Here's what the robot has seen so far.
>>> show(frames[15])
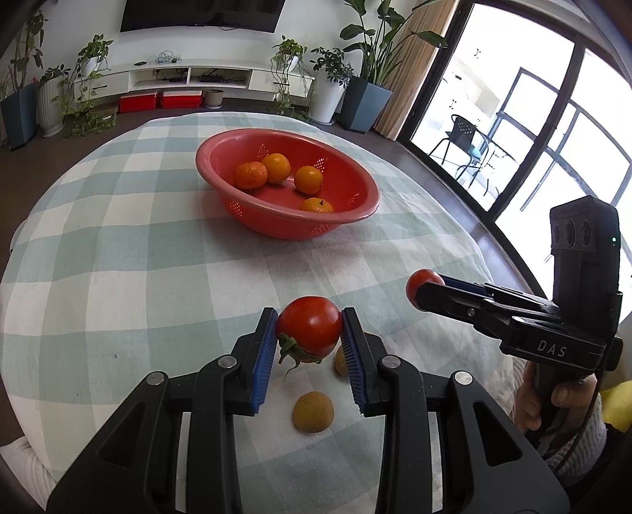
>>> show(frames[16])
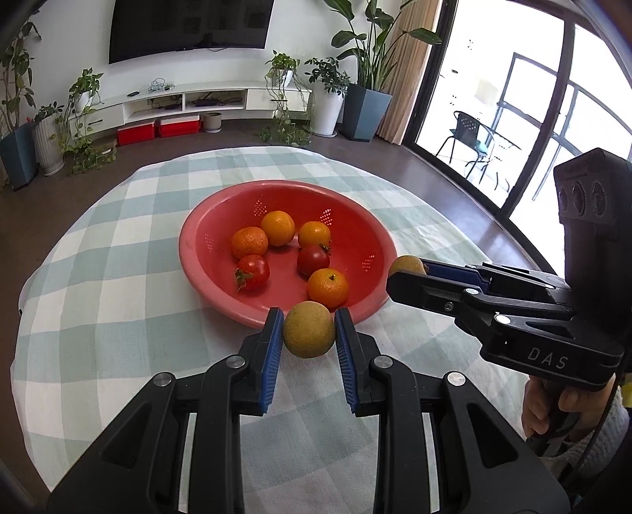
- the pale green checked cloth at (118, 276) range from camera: 19.8 centimeters
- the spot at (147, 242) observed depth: 24.2 centimeters
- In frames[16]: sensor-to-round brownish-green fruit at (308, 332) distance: 10.6 centimeters
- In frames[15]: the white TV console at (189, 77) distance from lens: 134.5 centimeters
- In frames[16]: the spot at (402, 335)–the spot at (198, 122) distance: 210.2 centimeters
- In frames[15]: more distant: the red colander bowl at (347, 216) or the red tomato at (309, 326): The red colander bowl
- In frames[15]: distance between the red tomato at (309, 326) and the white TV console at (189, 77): 207.4 centimeters
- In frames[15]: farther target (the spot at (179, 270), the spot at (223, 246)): The spot at (223, 246)
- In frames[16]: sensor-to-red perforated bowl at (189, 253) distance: 17.2 centimeters
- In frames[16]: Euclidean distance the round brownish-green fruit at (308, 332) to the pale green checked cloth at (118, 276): 22.0 centimeters
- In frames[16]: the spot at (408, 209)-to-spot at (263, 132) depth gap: 139.8 centimeters
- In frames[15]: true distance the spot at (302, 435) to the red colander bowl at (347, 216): 16.9 centimeters
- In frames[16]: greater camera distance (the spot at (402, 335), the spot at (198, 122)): The spot at (198, 122)
